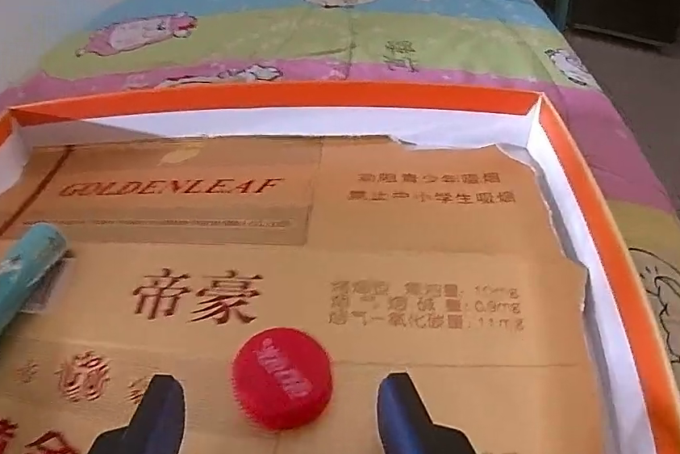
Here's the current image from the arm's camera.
Confirm or deny: the red bottle cap is wider than 0.7 inches. Yes or no? Yes.
So how far away from us is the red bottle cap in this picture? 5.4 inches.
